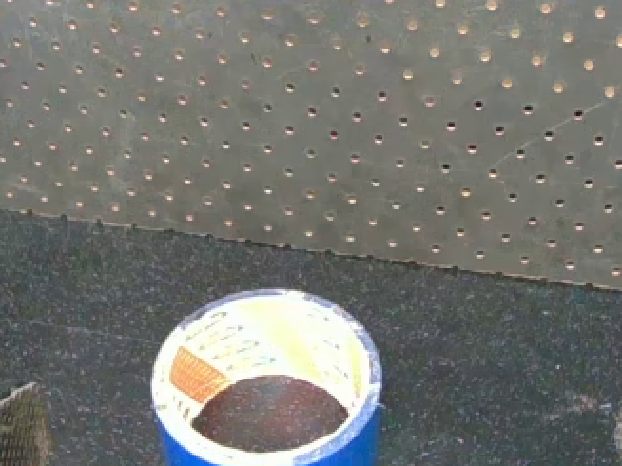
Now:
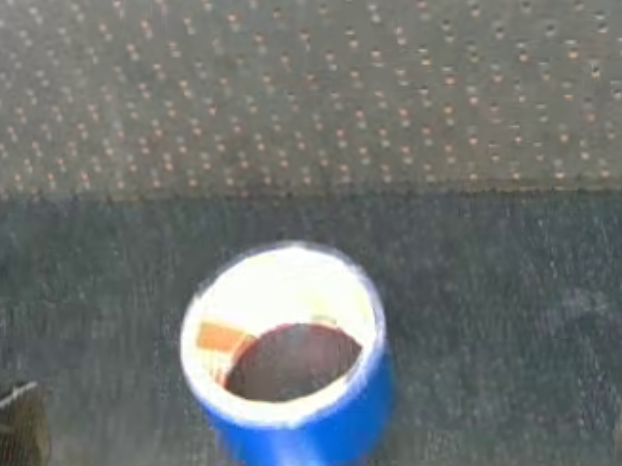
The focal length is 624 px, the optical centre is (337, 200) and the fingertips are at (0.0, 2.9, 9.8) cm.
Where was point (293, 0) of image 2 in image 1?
[331, 55]
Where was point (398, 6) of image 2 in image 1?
[434, 77]
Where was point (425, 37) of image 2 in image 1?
[455, 110]
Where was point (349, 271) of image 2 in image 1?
[345, 323]
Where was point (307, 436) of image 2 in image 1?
out of view
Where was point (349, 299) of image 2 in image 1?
[342, 353]
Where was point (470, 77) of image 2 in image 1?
[494, 156]
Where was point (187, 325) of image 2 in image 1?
[162, 355]
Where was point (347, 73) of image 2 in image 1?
[370, 134]
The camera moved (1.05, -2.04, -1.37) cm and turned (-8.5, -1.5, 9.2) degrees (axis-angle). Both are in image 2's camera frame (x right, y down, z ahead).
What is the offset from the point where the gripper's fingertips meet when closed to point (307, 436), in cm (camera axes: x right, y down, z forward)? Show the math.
Match in image 1: out of view, so can't triangulate
Depth ≈ 21.9 cm
Right of the camera = (x - centre x) * depth / focal length = (307 - 337) * 21.9 / 624 = -1.1 cm
Down from the camera = (y - centre y) * depth / focal length = (436 - 200) * 21.9 / 624 = 8.3 cm
Offset = (right, down, depth) - fingertips = (-1.1, 8.3, 21.9) - (0.0, 2.9, 9.8) = (-1.1, 5.4, 12.1) cm
Between the fingers? no
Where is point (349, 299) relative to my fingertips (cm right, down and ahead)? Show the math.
Match in image 1: (342, 353)
Lens distortion: small
With the camera's turn undone = (342, 353) rotated by (8.5, 1.5, -9.2) degrees = (375, 254)
Parallax in y = 254 - 299 = -45 px
Pixels from centre = 254 - 200 = 54 px
Depth = (focal length * move down - pixels from centre * move ahead) / parallax = (624 * (-2.04) - 54 * (-1.37)) / (-45) = (-1272.96 - (-73.98)) / (-45) = -1198.98 / (-45) = 26.6 cm
Right of the camera = (x - centre x) * depth / focal length = (349 - 337) * 26.6 / 624 = 0.5 cm
Down from the camera = (y - centre y) * depth / focal length = (299 - 200) * 26.6 / 624 = 4.2 cm
Offset = (right, down, depth) - fingertips = (0.5, 4.2, 26.6) - (0.0, 2.9, 9.8) = (0.5, 1.3, 16.8) cm
Between the fingers? no
